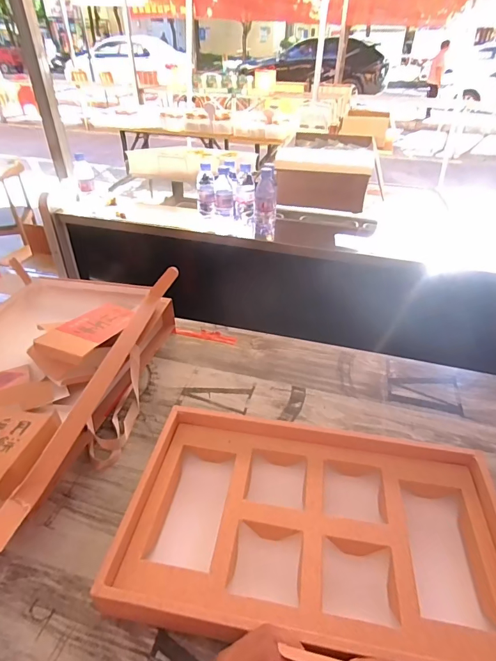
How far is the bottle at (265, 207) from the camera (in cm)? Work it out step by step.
Edges: (265, 165), (265, 240)
Physical size ≈ 22.2 cm
Size in the image = 240 - 165 = 75 px
Focal length ≈ 380 px
Depth = focal length × physical size / size in the image = 380 × 22.2 / 75 = 112.5 cm
